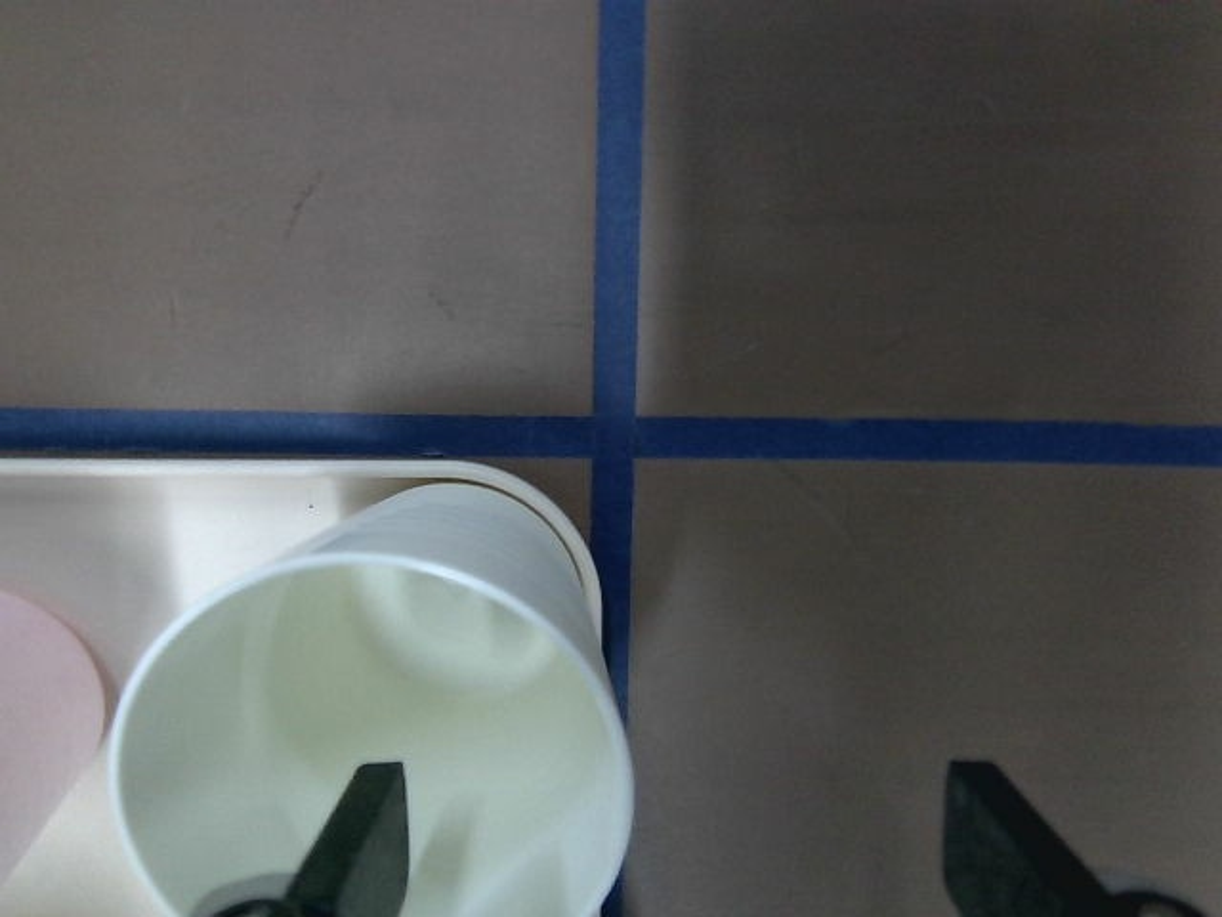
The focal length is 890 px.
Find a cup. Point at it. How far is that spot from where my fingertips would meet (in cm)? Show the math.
Where the fingertips would meet: pixel (684, 780), depth ≈ 16.0 cm
Cup: pixel (422, 639), depth ≈ 21.3 cm
Ahead = object depth - fingertip depth = 21.3 - 16.0 = 5.3 cm
Right of the fingertips ≈ -5.9 cm
Down from the fingertips ≈ -1.5 cm
Distance = sqrt(ahead^2 + right^2 + down^2) = sqrt(5.3^2 + (-5.9)^2 + (-1.5)^2) = 8.1 cm
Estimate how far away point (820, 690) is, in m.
0.220
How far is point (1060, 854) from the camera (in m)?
0.115
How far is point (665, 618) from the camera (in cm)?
21.5
